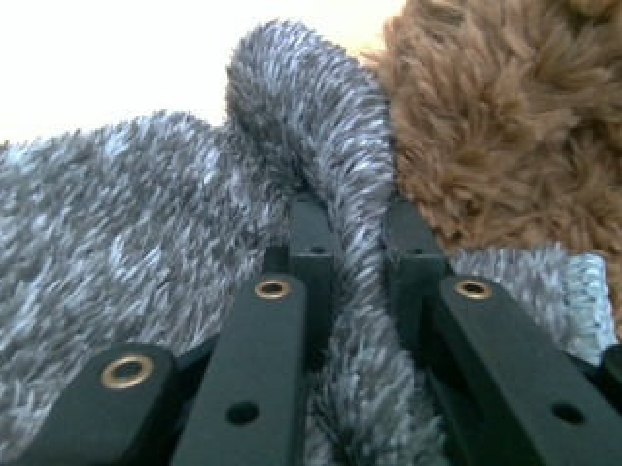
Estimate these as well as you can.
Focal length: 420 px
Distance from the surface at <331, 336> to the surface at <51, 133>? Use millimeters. 215
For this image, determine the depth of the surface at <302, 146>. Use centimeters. 11.9
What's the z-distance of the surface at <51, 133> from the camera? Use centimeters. 23.0
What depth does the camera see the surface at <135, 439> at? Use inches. 2.0
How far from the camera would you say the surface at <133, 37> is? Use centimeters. 27.4
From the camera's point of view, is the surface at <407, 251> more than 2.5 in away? yes
